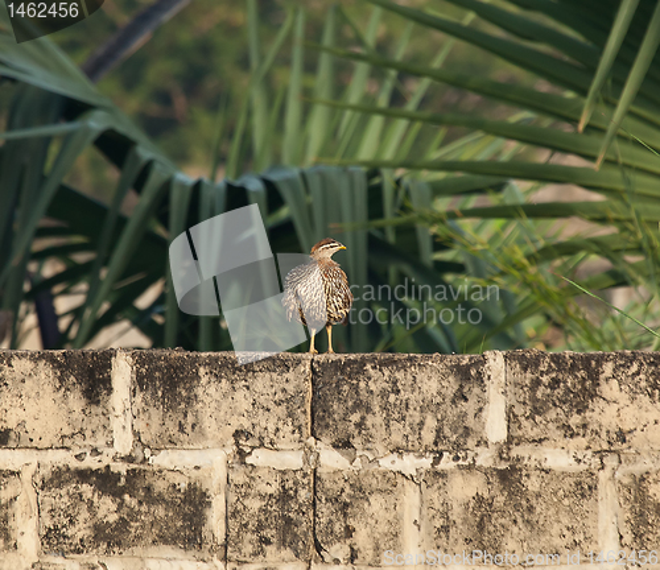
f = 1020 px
Depth to the brick at (124, 512), please. In cm, please.
=> It's 241 centimeters away.
What is the distance between the camera and the bird, in cm?
=> The camera is 238 centimeters from the bird.
how far away is the point at (605, 467) from the camera in this shot
In cm, please.
=> Somewhere near 233 centimeters.
I'd like the distance from the camera to the point at (370, 403). In cm, please.
=> Maybe 237 centimeters.
